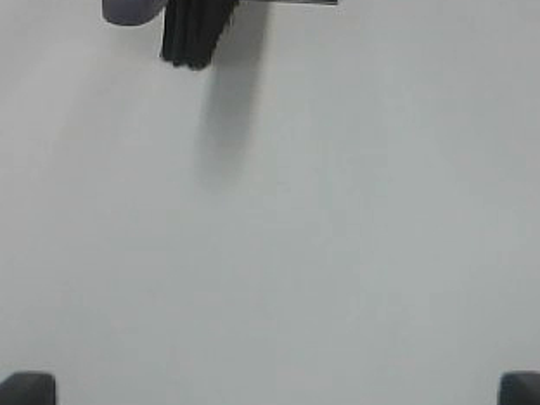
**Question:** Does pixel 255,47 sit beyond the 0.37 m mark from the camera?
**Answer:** Yes

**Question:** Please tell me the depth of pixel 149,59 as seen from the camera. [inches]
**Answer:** Roughly 23.3 in from the viewpoint.

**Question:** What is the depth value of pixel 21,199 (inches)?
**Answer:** Roughly 19.6 in.

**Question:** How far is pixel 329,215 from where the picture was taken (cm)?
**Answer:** It's about 49.1 cm away.

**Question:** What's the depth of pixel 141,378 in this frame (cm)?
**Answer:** The camera is 41.5 cm from pixel 141,378.

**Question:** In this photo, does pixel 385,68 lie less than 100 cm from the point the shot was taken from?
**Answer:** Yes

